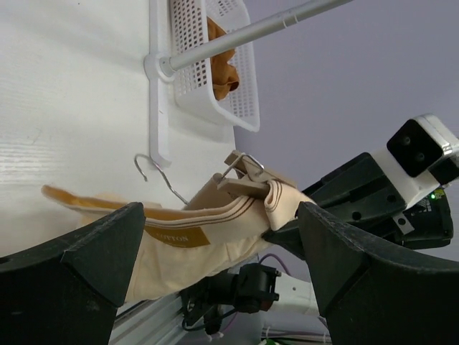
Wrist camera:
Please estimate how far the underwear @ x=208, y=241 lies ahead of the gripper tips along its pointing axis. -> ~0.9 centimeters
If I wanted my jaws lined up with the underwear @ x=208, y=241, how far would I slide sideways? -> 1.1 centimeters to the left
